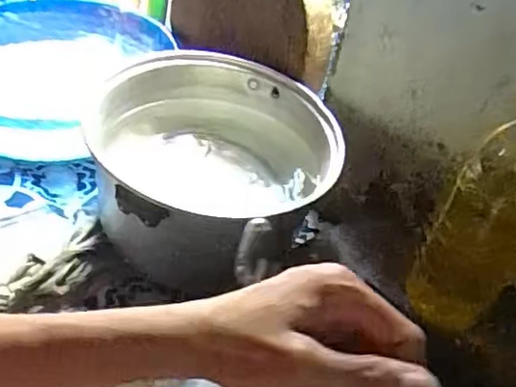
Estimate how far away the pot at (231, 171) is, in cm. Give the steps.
Edges: (85, 142), (345, 142)
Real size ≈ 29.5 cm
Size in pixels = 345 - 85 = 260 px
Focal length ≈ 600 px
Depth = focal length * real size / size in pixels = 600 * 29.5 / 260 = 68.1 cm
